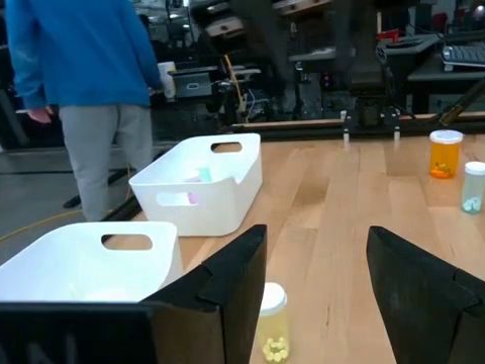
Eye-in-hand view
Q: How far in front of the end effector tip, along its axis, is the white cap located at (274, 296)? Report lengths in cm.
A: Approx. 10.5 cm
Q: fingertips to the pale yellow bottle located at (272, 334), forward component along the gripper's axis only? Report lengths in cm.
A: Approx. 10.2 cm
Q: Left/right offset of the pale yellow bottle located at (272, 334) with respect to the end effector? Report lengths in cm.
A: Left by 2.4 cm
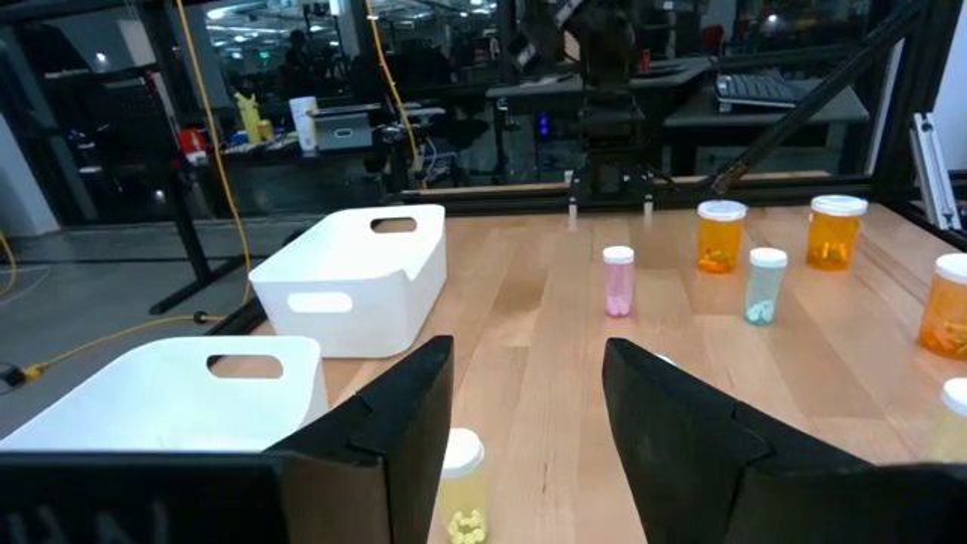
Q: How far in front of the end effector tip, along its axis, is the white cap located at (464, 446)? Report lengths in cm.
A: Approx. 10.6 cm
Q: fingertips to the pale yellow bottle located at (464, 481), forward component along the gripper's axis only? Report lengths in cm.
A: Approx. 9.6 cm
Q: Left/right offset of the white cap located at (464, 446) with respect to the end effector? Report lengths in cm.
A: Left by 2.2 cm
